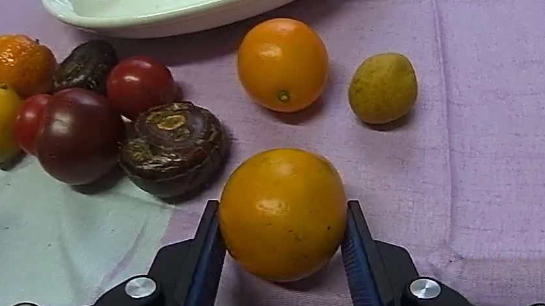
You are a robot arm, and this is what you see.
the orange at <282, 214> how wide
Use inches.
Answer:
About 1.3in
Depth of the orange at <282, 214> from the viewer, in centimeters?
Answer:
About 9.8cm
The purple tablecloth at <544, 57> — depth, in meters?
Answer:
About 0.156m
